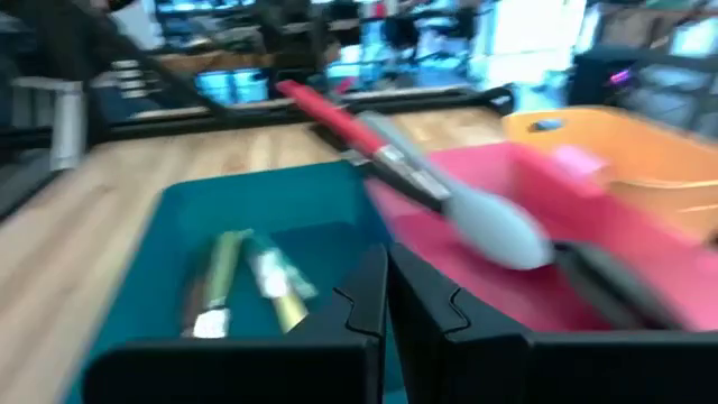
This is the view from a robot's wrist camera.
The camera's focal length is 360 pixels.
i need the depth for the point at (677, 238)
0.244 m.

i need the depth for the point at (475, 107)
0.736 m.

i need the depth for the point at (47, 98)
0.657 m.

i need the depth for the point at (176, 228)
0.348 m.

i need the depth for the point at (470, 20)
4.148 m.

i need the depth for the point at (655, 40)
2.893 m.

